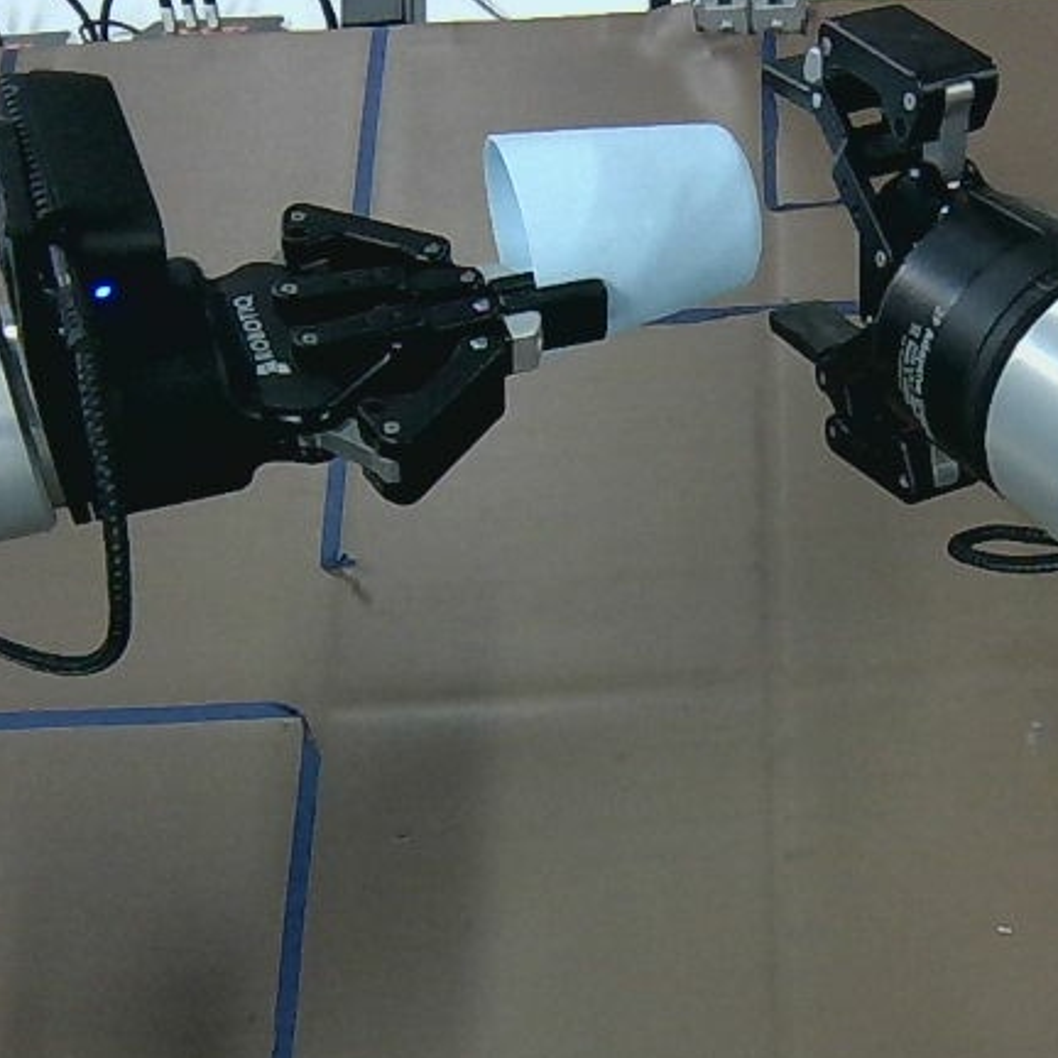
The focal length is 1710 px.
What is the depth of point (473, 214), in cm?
102.9
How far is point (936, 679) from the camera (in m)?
0.88
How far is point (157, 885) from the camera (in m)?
0.86
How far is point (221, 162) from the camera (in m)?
1.05
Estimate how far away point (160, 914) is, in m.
0.86
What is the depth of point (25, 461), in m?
0.50
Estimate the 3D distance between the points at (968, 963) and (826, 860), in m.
0.09
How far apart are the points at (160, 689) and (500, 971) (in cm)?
24.7
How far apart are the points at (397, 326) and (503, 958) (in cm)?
37.9
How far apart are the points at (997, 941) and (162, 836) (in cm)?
42.4
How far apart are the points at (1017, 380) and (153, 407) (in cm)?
25.3
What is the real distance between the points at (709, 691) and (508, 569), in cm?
13.3
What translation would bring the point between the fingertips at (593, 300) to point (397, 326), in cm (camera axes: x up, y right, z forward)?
-1.9, -5.8, -4.4
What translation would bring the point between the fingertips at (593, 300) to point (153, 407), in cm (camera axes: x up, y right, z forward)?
-5.1, -12.4, -7.8
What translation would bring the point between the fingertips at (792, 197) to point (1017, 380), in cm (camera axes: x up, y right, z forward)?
-9.4, 5.5, -15.3
